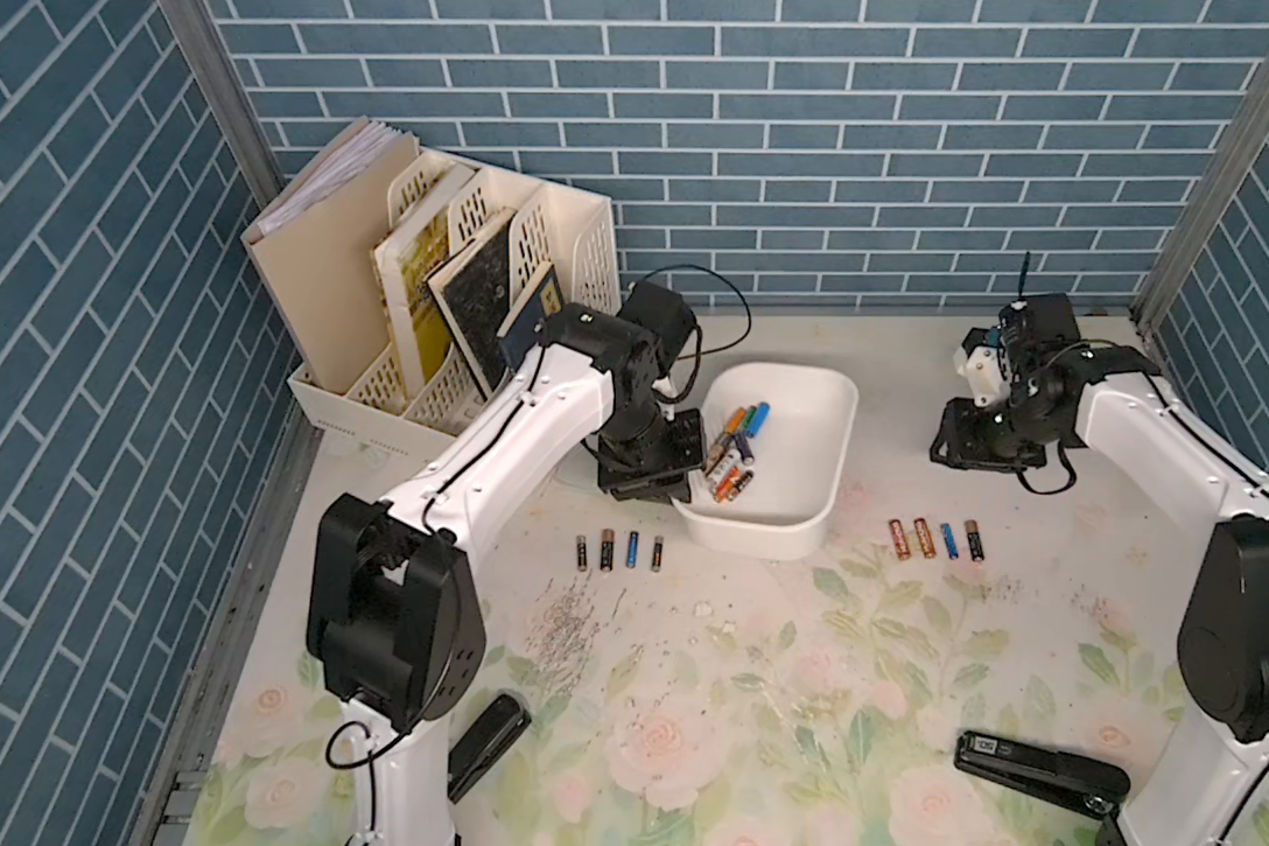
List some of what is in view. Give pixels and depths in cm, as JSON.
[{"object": "white perforated file organizer", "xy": [415, 379], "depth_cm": 105.6}, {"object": "beige paper folder", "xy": [315, 244], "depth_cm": 91.2}, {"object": "black cover book", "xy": [471, 291], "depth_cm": 99.5}, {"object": "yellow cover book", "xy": [402, 263], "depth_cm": 91.6}, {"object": "black stapler", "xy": [1095, 785], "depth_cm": 79.4}]
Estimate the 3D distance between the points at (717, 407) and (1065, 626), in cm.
45.3
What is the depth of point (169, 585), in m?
0.906
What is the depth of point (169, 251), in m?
0.906
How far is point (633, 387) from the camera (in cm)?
65.3
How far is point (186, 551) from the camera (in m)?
0.932
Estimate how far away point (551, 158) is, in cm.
107.2
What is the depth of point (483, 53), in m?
0.969
